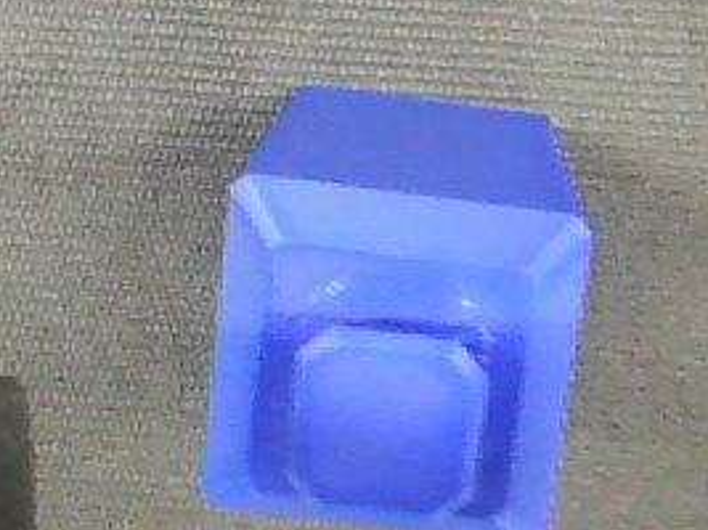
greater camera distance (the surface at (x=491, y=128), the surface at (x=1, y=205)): The surface at (x=1, y=205)
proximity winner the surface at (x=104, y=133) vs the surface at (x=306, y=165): The surface at (x=306, y=165)
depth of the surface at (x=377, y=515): 6.3 inches
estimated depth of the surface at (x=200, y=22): 9.1 inches
